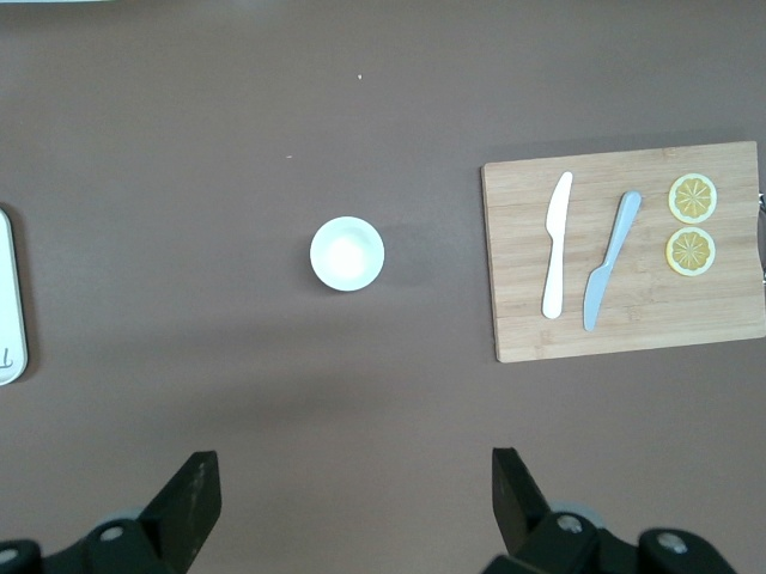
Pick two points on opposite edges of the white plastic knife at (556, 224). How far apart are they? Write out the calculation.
Actual size ≈ 16.9 cm
Opposite edges: (549, 317), (561, 174)
Apparent size = √((561 - 549)² + (317 - 174)²) = 144 px
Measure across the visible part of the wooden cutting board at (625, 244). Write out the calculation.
Actual size ≈ 23.7 cm
Opposite edges: (618, 152), (634, 350)
Apparent size = √((634 - 618)² + (350 - 152)²) = 199 px
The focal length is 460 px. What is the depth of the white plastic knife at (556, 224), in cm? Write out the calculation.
Depth = focal length × actual size / apparent size = 460 × 16.9 / 144 = 54.0 cm
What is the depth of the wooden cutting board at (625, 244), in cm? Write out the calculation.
Depth = focal length × actual size / apparent size = 460 × 23.7 / 199 = 54.8 cm
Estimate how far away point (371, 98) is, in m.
0.551
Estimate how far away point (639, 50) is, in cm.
55.2
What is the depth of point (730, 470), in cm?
57.2
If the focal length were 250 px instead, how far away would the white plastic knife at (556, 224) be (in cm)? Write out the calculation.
Depth = focal length × actual size / apparent size = 250 × 16.9 / 144 = 29.3 cm
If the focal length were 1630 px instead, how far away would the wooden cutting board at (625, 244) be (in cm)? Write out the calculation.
Depth = focal length × actual size / apparent size = 1630 × 23.7 / 199 = 194.1 cm
